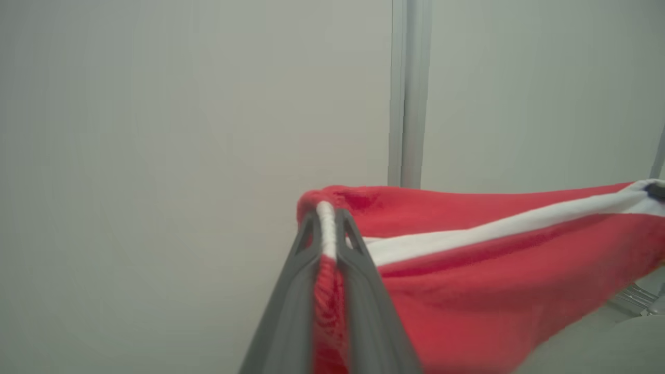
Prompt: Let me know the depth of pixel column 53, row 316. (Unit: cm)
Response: roughly 29.5cm

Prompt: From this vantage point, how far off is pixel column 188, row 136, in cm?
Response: roughly 31.3cm

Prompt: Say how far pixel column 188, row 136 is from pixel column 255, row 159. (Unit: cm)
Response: roughly 8.4cm

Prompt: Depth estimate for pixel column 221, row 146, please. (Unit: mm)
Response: roughly 330mm

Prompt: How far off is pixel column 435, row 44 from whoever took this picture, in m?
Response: roughly 0.417m

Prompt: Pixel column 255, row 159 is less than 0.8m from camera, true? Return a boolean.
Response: true

